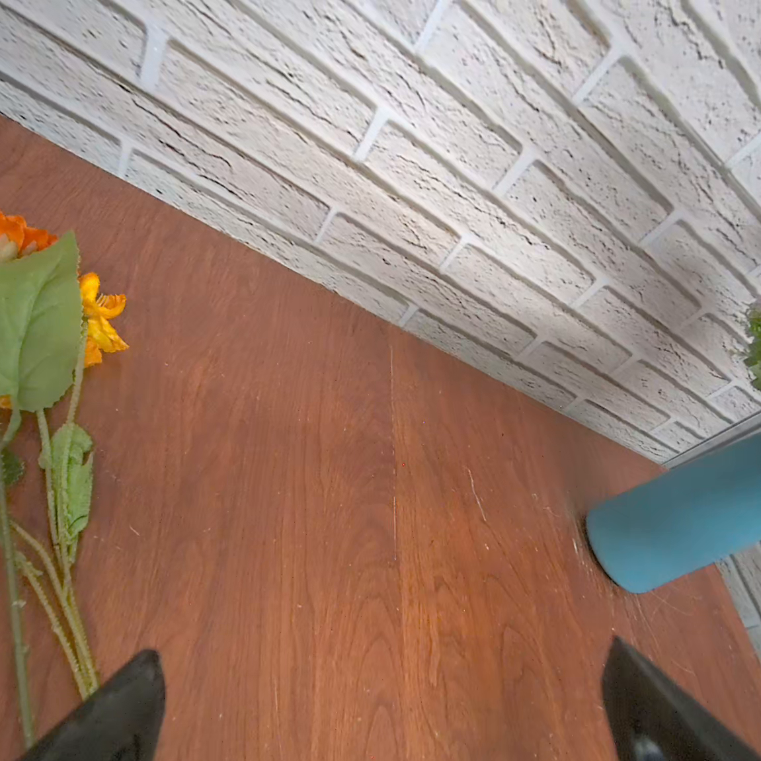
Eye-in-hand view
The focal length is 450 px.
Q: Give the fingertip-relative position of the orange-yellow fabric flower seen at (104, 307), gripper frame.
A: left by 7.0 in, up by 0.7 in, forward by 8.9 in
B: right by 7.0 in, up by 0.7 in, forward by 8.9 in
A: A: left by 7.0 in, up by 0.7 in, forward by 8.9 in
